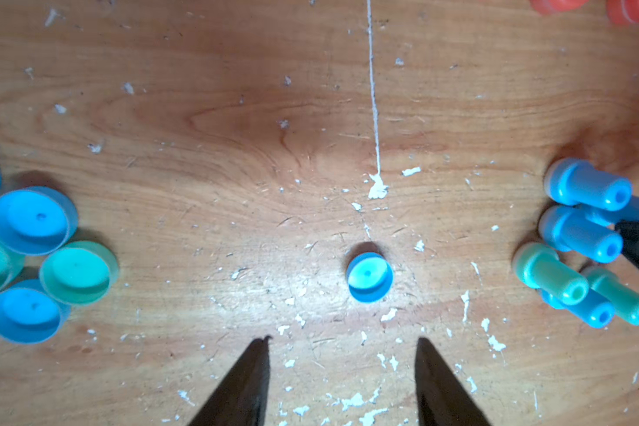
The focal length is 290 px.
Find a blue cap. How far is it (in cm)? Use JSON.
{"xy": [34, 216], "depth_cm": 12.1}
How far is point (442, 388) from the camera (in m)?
0.071
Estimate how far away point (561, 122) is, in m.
0.173
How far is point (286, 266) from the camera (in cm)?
15.6
